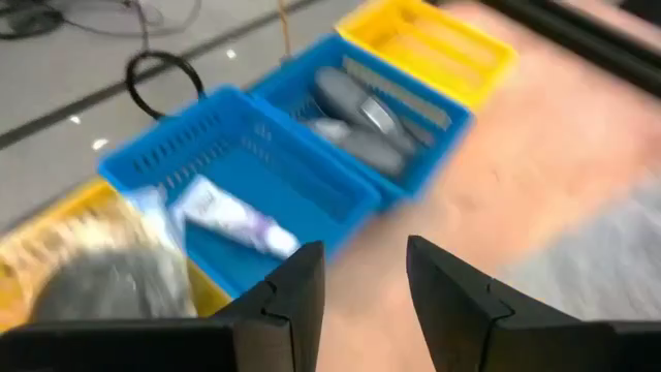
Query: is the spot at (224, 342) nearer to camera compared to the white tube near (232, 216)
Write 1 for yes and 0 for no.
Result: 1
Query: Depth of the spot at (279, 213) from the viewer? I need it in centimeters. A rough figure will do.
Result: 27
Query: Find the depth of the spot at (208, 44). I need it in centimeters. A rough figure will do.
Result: 163
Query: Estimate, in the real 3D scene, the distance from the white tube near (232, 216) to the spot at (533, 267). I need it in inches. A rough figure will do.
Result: 10
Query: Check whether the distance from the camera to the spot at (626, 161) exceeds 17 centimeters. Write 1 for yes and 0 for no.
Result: 1
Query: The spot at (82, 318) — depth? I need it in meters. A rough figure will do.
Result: 0.17
